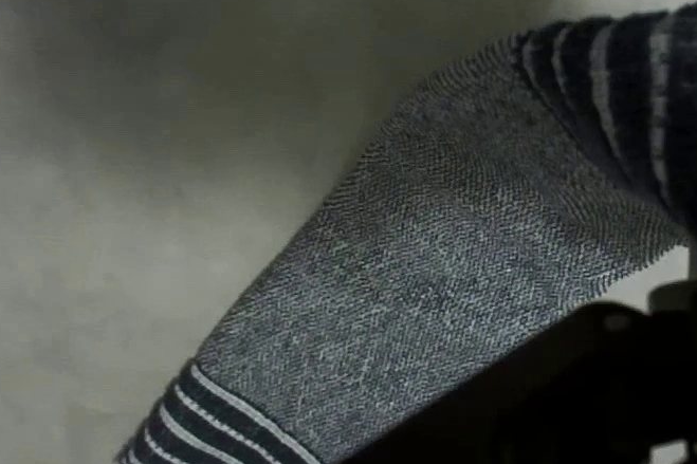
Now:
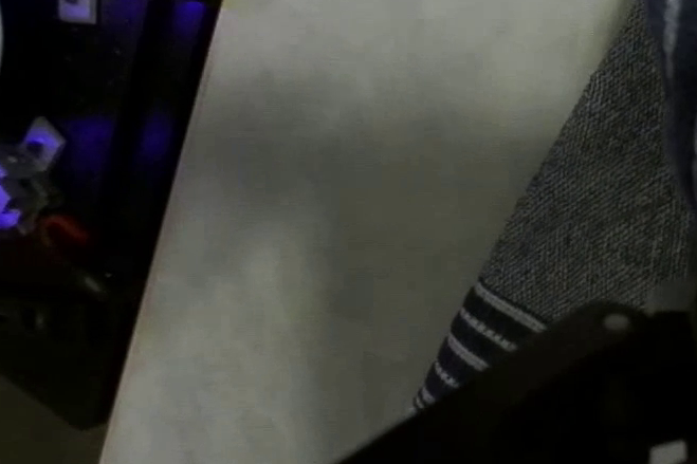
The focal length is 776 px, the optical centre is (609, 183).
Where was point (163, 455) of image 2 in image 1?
out of view
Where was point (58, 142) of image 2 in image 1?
out of view
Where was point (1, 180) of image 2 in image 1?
out of view
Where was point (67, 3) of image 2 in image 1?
out of view
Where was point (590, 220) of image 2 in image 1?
[309, 333]
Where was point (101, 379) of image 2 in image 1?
out of view
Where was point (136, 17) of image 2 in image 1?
out of view
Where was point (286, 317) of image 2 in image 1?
out of view
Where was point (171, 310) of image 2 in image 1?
out of view
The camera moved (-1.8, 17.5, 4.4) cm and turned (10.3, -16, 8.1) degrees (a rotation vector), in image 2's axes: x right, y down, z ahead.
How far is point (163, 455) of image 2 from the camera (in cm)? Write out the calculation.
Same point in image 1: out of view, so can't triangulate
Depth ≈ 58.9 cm
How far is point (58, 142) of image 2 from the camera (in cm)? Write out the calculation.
Same point in image 1: out of view, so can't triangulate
Depth ≈ 59.8 cm
